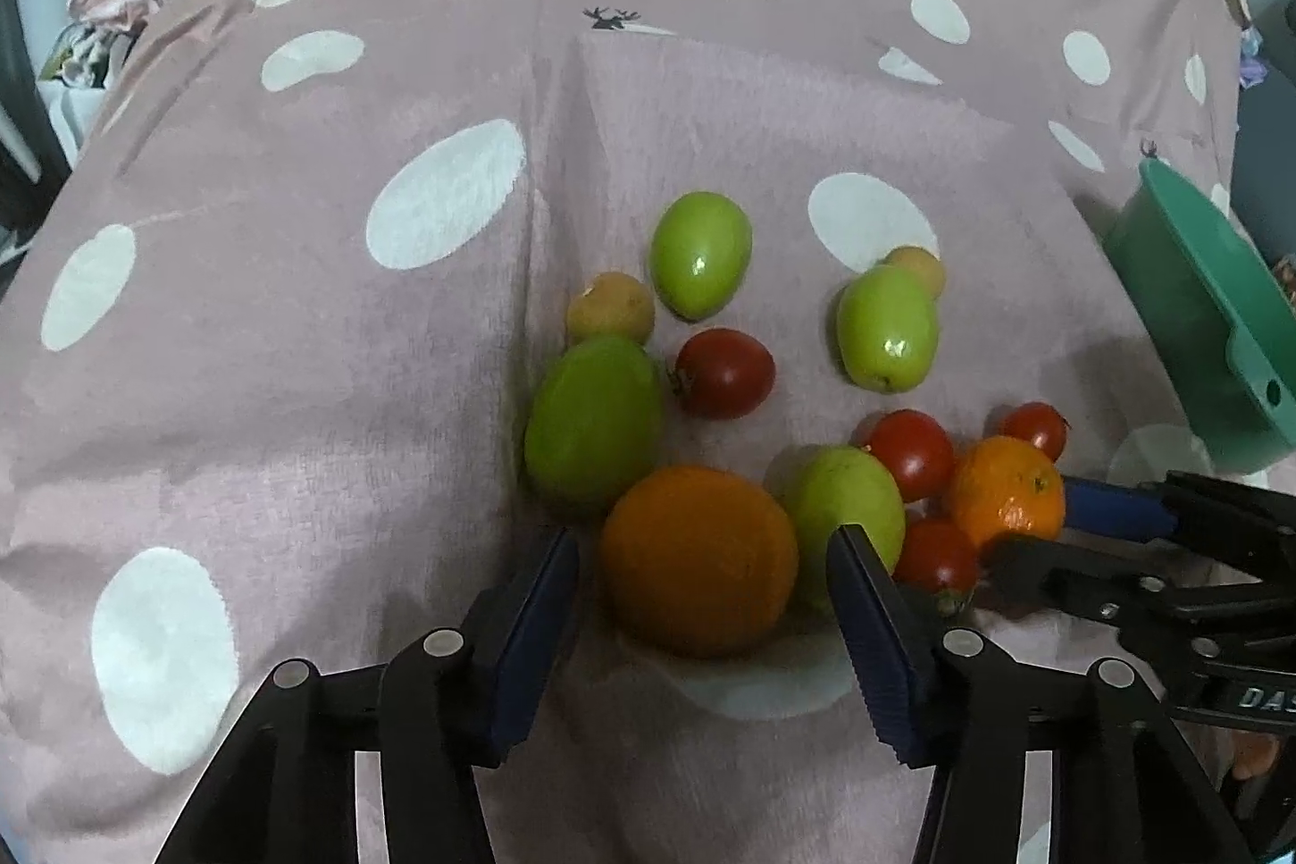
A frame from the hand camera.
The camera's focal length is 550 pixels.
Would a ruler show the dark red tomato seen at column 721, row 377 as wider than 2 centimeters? Yes.
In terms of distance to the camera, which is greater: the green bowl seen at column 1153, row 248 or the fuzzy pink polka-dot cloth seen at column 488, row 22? The fuzzy pink polka-dot cloth.
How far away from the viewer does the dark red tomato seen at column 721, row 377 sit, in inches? 6.2 inches.
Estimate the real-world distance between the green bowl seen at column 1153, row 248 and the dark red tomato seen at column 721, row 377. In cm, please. 23.2 centimeters.
